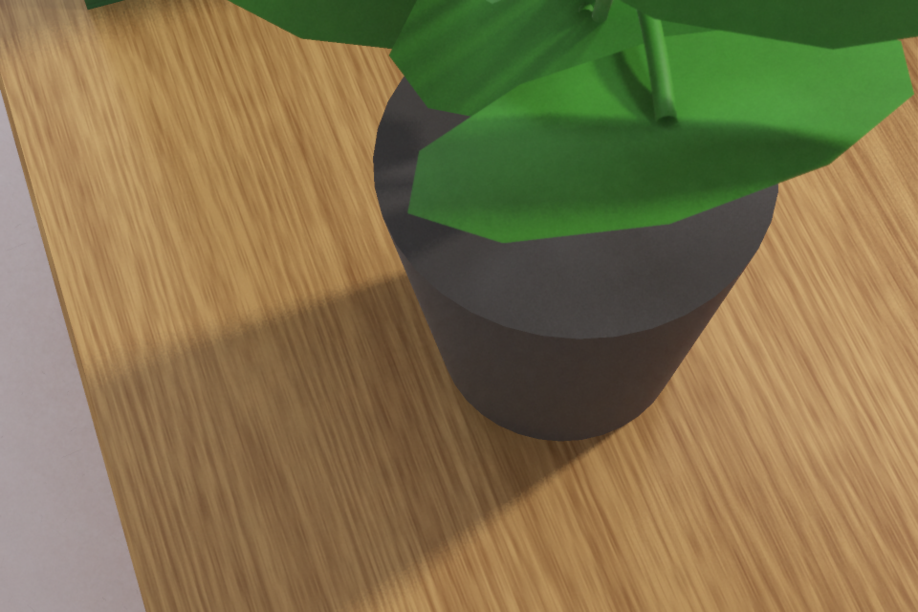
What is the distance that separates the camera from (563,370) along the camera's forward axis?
48.3 cm

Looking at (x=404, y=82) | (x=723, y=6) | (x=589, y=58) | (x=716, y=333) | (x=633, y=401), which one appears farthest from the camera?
(x=716, y=333)

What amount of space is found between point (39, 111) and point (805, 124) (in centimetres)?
40.2

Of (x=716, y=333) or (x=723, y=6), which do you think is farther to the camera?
(x=716, y=333)

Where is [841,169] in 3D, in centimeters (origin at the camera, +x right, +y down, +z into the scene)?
(14.2, -5.0, 60.9)

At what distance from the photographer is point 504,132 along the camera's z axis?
298 millimetres

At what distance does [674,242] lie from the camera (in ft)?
1.540

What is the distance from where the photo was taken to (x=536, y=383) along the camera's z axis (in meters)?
0.498

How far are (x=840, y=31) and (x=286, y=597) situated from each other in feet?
1.009

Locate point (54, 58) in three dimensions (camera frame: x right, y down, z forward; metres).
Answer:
(-0.157, -0.096, 0.637)

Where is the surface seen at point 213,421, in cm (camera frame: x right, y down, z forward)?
(-8.4, 3.9, 56.1)

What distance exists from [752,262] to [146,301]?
0.216 meters

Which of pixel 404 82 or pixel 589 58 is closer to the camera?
pixel 589 58

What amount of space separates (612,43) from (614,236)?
0.086m

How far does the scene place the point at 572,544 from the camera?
53.9cm

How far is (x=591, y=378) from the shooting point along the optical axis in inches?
19.30

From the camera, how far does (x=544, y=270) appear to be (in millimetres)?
465

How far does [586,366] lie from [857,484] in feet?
0.410

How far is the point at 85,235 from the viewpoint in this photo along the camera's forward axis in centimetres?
59.8

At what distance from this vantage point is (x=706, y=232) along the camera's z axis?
1.545ft

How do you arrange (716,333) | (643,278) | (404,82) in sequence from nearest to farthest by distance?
(643,278), (404,82), (716,333)

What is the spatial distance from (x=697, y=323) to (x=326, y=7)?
142 mm
